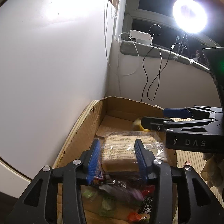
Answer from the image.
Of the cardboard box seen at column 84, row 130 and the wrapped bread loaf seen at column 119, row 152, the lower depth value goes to the wrapped bread loaf.
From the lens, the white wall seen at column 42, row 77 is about 133 mm away.
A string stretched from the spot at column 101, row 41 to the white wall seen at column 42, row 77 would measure 316 mm.
